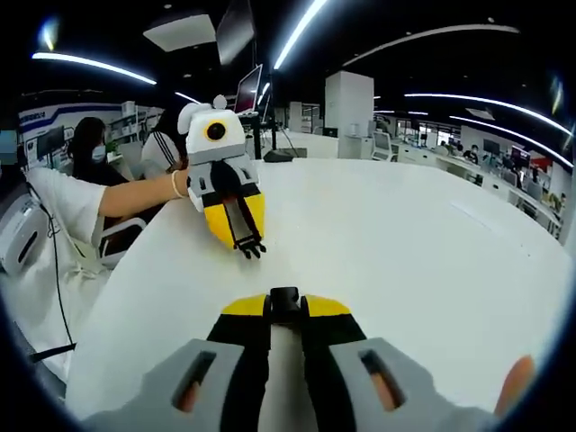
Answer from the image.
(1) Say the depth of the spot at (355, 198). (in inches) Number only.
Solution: 12.8
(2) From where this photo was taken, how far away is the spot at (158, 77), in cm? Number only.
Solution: 306.4
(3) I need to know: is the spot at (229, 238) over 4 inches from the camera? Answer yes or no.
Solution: Yes.
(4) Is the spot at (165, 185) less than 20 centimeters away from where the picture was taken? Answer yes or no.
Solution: No.
